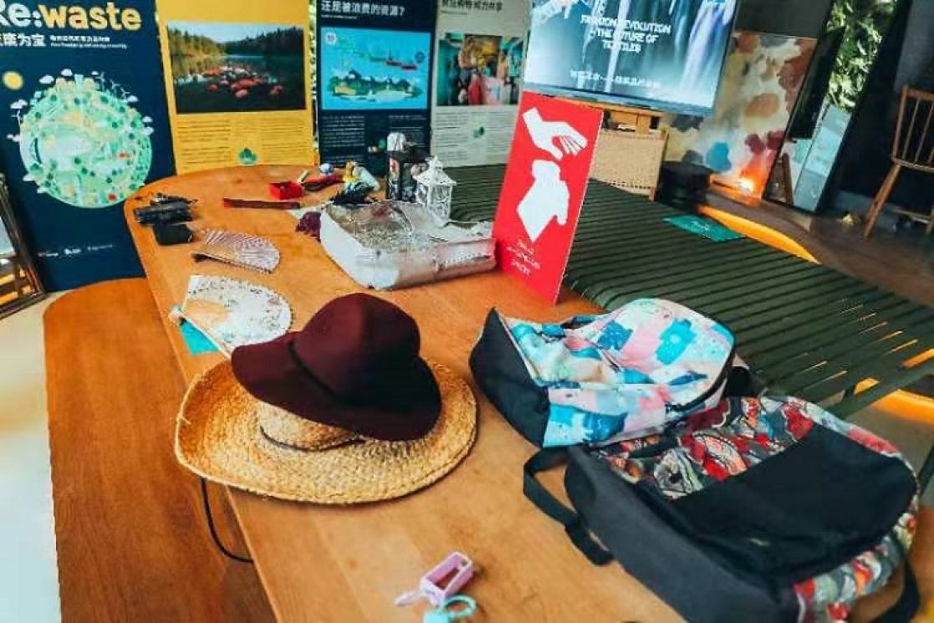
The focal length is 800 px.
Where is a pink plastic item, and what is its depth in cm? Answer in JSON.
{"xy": [441, 581], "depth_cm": 91.3}
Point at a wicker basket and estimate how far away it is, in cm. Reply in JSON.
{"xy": [630, 160], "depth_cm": 345.4}
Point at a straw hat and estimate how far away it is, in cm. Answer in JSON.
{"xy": [316, 395], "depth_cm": 101.1}
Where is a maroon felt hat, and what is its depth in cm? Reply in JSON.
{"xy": [349, 370], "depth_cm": 101.1}
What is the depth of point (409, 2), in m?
2.665
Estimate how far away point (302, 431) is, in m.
1.041
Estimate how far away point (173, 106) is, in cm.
242.5
